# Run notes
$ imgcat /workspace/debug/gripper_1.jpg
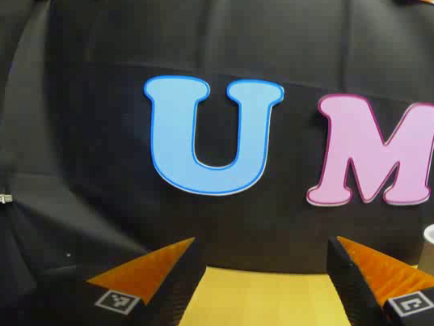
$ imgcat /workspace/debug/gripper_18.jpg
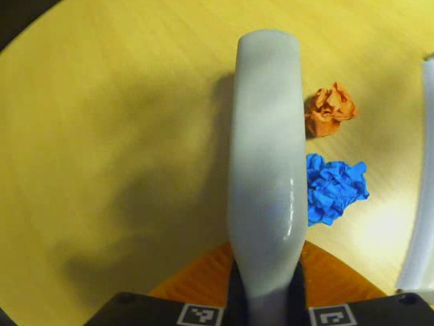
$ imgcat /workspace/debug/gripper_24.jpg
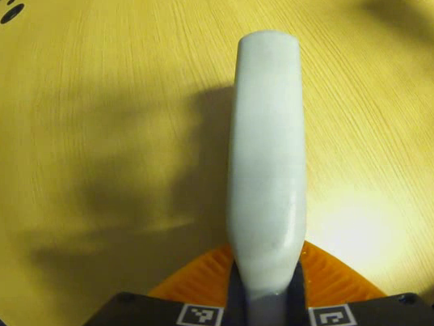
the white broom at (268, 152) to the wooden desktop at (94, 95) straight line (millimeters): 190
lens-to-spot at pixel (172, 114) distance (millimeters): 211
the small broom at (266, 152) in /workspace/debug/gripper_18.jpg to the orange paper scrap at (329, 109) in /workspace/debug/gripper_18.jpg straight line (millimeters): 63
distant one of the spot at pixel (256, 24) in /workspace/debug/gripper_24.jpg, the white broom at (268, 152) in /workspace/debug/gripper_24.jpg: spot at pixel (256, 24) in /workspace/debug/gripper_24.jpg
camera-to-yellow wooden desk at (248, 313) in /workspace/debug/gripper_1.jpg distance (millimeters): 546
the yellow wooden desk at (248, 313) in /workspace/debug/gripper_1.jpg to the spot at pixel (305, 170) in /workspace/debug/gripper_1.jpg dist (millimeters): 435
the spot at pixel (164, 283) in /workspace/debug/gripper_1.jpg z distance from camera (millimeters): 102
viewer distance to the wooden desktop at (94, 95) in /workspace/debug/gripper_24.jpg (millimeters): 219
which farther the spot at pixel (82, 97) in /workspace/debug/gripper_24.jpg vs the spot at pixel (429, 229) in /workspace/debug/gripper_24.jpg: spot at pixel (82, 97) in /workspace/debug/gripper_24.jpg
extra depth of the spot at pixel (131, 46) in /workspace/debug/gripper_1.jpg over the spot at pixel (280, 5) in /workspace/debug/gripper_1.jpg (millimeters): 80
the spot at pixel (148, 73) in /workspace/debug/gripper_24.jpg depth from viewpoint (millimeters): 223
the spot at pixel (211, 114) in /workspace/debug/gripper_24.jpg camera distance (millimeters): 209
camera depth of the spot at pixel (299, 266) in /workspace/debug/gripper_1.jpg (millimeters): 640
